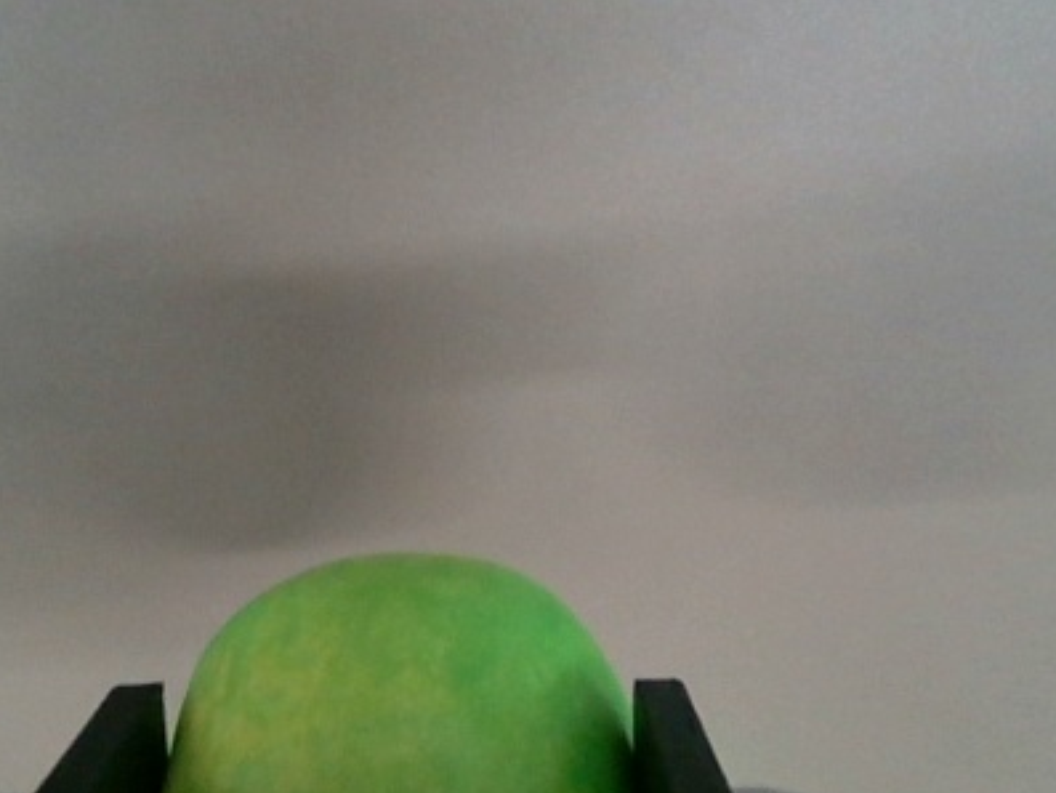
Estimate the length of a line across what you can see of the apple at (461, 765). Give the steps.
Actual size ≈ 6.2 cm
Edge pixels: (171, 765), (629, 765)
Apparent size = 629 - 171 = 458 px
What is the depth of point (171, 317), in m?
0.279
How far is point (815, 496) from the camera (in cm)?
30.5
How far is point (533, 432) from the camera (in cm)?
29.6
